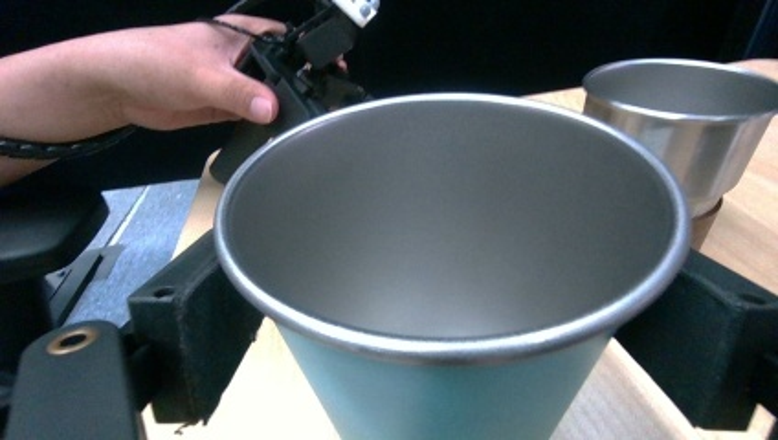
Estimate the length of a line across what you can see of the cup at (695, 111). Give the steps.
Actual span ~ 7.0 cm
Endpoints: (640, 59), (747, 161)
Span in pixels = sqrt((747 - 640)**2 + (161 - 59)**2) = 148 px
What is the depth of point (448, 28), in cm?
105.5
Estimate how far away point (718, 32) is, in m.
1.15
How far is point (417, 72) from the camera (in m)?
1.12
